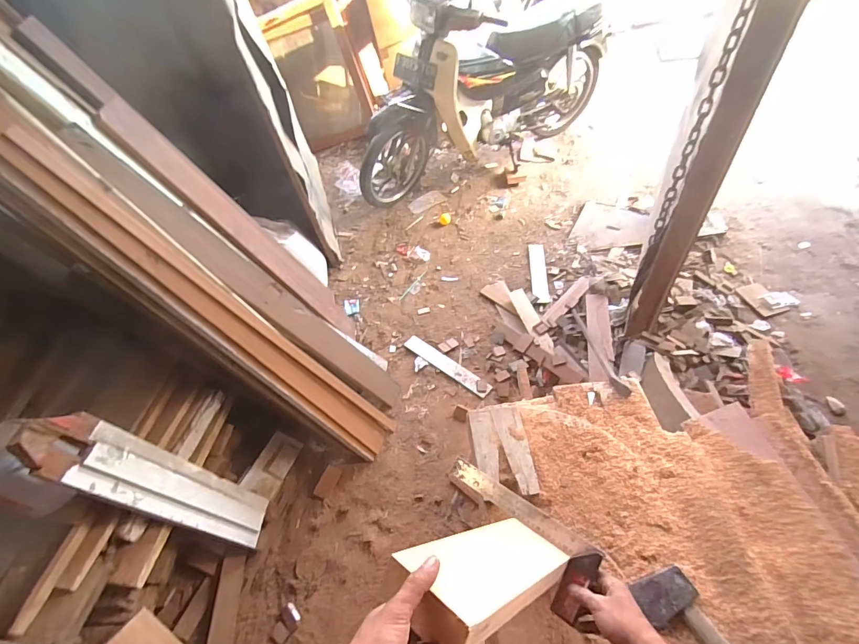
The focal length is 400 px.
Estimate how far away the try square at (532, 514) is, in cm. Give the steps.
Opposite edges: (451, 468), (582, 554)
Physical size: about 28.1 cm
Size in pixels = sqrt((582 - 451)^2 + (554 - 468)^2) = 157 px
Depth = focal length * physical size / size in pixels = 400 * 28.1 / 157 = 71.6 cm
